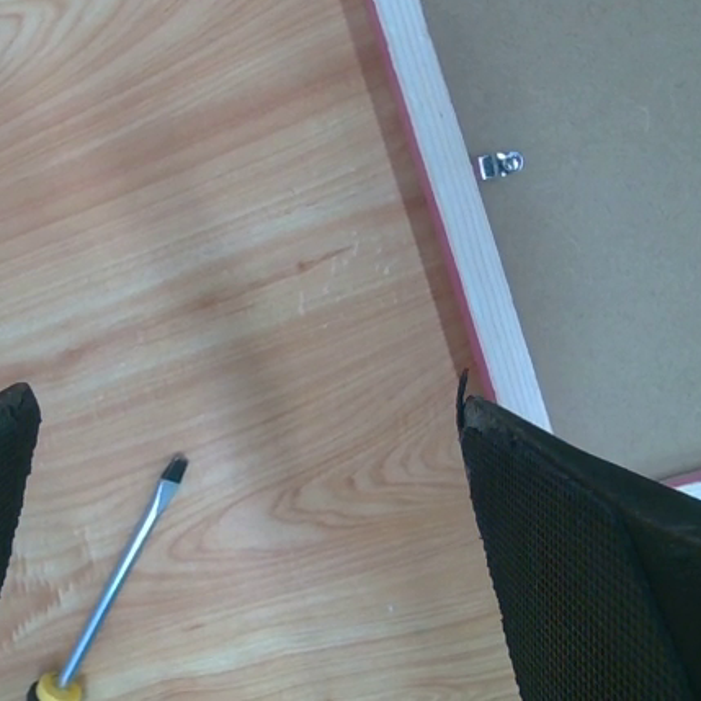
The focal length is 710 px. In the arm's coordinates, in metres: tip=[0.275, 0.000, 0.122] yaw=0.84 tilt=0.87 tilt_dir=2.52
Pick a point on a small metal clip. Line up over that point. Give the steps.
Small metal clip: pixel (497, 165)
Going straight down, the gripper lands at: (284, 363)
Offset right in the picture ~ 0.073 m
Offset up in the picture ~ 0.072 m
Picture right, in the arm's axes = (cos(yaw), sin(yaw)) = (cos(0.84), sin(0.84)) = (0.667, 0.745)
Picture up, in the arm's axes = (-sin(yaw), cos(yaw)) = (-0.745, 0.667)
Move = offset right * picture right + offset up * picture up = 0.073 * (0.667, 0.745) + 0.072 * (-0.745, 0.667) = (-0.005, 0.102) m
New position = tip + move = (0.275, 0.000) + (-0.005, 0.102) = (0.270, 0.102) m
Length of the move = sqrt((-0.005)**2 + 0.102**2) = 0.102 m
Lined up already (within 0.02 m)? 0.102 >= 0.02, so no
